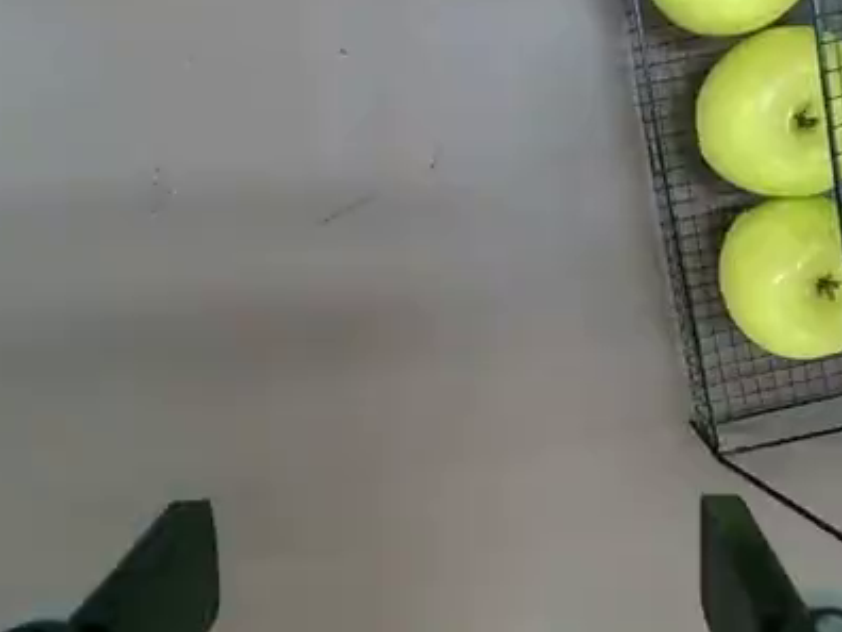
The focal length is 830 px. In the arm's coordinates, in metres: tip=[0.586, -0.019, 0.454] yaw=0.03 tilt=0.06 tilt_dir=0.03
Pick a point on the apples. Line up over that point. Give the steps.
Apples: pixel (785, 111)
Where the gripper would land: (465, 219)
Gap right in the picture ≈ 0.198 m
Gap up in the picture ≈ 0.075 m
Picture right, in the arm's axes = (cos(yaw), sin(yaw)) = (cos(0.03), sin(0.03)) = (1.000, 0.030)
Picture up, in the arm's axes = (-sin(yaw), cos(yaw)) = (-0.030, 1.000)
Move = gap right × picture right + gap up × picture up = 0.198 × (1.000, 0.030) + 0.075 × (-0.030, 1.000) = (0.196, 0.081) m
Target = tip + move = (0.586, -0.019) + (0.196, 0.081) = (0.782, 0.062) m
Length of the move = √(0.196² + 0.081²) = 0.212 m
Already lined up (within 0.02 m)? 0.212 ≥ 0.02, so no
